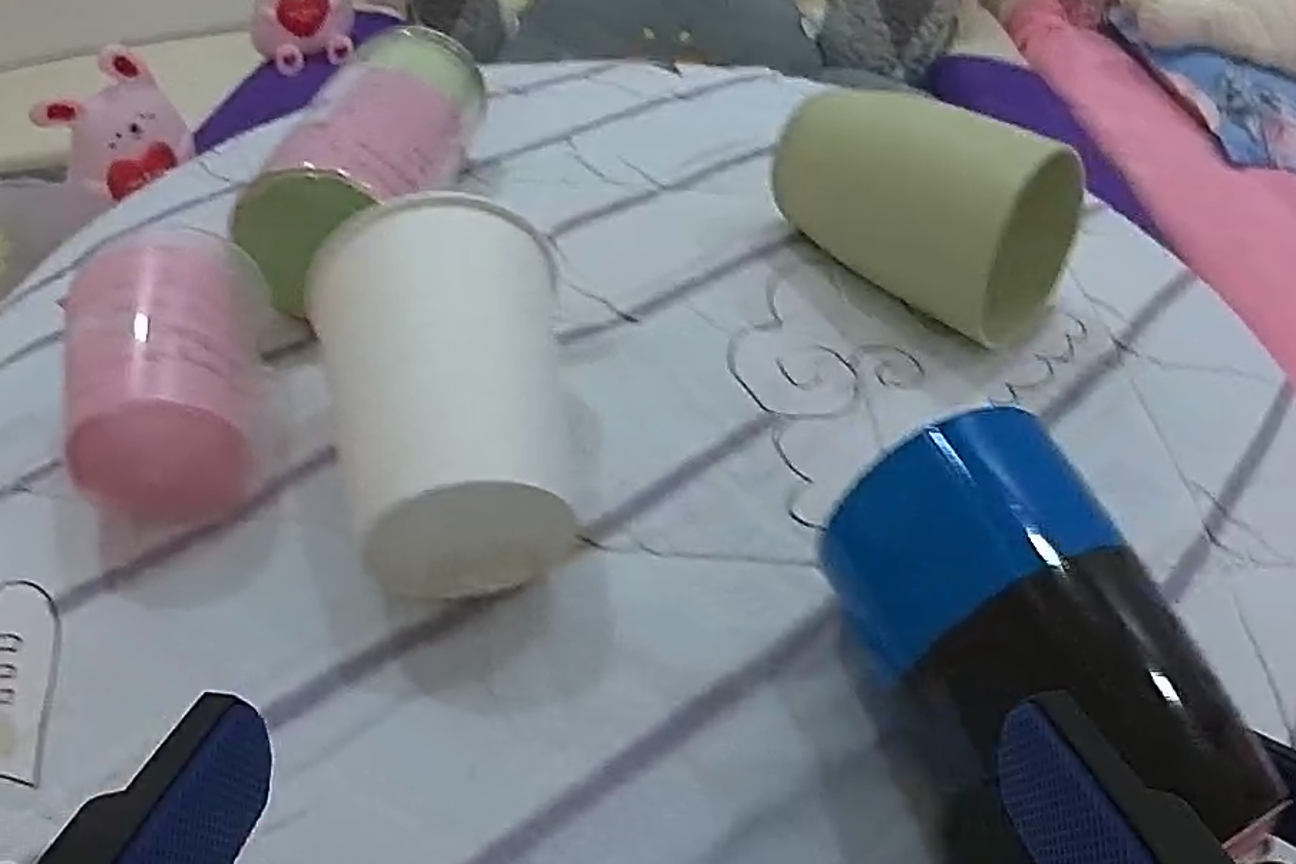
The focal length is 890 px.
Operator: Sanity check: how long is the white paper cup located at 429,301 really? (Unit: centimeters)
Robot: 10.7 cm
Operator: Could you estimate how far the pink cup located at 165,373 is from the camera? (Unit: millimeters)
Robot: 214 mm
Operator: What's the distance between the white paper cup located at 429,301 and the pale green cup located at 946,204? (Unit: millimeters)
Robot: 170 mm
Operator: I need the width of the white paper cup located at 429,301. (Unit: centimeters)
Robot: 5.6 cm
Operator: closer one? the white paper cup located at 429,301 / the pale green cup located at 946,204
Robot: the white paper cup
